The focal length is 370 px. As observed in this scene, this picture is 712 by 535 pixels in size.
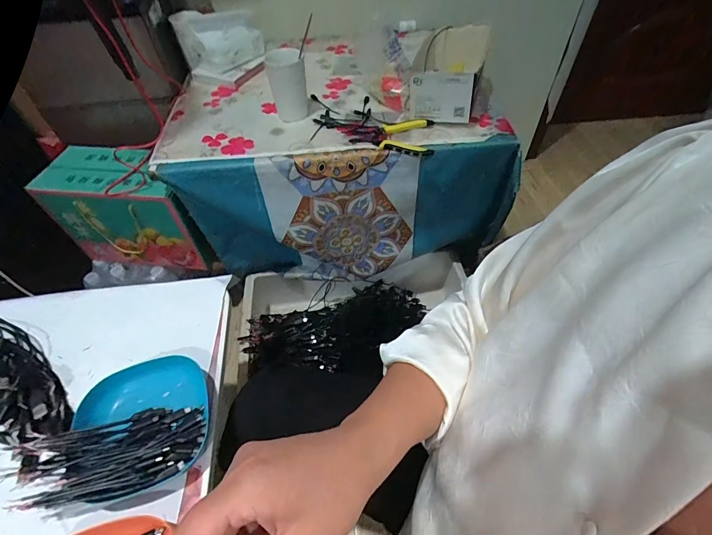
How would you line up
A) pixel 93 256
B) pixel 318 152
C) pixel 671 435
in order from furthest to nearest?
pixel 93 256 → pixel 318 152 → pixel 671 435

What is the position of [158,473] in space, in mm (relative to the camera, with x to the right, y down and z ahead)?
(-197, 205, 367)

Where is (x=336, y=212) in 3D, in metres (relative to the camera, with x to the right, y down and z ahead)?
(-0.043, -0.119, 0.797)

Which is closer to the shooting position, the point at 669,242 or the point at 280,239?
the point at 669,242

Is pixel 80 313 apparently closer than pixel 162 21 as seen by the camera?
Yes

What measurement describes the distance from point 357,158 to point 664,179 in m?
0.546

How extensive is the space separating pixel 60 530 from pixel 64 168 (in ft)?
2.414

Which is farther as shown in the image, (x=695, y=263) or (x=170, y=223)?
(x=170, y=223)

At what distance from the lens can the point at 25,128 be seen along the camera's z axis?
86.3cm

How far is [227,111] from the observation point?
803mm

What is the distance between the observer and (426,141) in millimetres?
724

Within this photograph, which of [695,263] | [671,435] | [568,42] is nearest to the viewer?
[671,435]

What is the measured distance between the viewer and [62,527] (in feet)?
1.169

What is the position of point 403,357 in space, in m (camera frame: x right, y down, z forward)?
(0.041, 0.079, 0.322)

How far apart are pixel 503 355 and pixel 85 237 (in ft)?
3.166

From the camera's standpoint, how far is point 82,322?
0.507 meters

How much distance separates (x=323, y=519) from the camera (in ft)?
0.687

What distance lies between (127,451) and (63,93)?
2.906 ft

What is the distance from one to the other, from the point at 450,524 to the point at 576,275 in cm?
19.7

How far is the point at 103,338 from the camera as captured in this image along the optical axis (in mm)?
493

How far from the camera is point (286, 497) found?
202 mm

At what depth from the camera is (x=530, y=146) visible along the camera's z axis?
1.698 meters

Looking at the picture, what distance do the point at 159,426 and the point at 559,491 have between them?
384 millimetres
